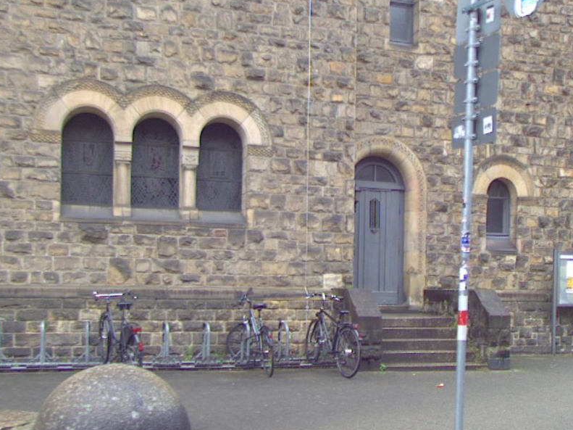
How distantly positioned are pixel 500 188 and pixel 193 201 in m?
6.53

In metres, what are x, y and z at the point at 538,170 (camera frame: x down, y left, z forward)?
(-0.83, -5.03, 14.42)

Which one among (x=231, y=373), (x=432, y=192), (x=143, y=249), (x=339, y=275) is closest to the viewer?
(x=231, y=373)

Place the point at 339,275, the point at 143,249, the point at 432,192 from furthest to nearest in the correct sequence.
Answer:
the point at 432,192 → the point at 339,275 → the point at 143,249

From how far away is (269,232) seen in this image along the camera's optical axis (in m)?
11.7

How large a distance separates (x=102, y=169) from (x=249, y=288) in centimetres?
293

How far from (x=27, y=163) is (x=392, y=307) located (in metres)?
6.75

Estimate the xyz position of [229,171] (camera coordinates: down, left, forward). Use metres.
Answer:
(-0.67, 0.92, 11.98)

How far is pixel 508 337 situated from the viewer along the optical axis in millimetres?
13796

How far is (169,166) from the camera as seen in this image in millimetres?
11724

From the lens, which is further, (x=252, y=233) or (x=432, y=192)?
(x=432, y=192)

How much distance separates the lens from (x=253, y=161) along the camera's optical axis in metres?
11.7

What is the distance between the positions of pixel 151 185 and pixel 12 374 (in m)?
3.61

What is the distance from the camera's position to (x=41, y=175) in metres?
10.8

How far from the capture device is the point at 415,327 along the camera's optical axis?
1180 centimetres

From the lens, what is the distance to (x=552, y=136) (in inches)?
573

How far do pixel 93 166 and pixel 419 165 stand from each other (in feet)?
19.7

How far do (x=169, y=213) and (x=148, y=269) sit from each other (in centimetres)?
95

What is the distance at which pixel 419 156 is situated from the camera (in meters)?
13.6

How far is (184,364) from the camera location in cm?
1077

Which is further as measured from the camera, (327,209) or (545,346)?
(545,346)

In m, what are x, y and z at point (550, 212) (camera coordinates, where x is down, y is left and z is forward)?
(-0.04, -5.32, 14.45)
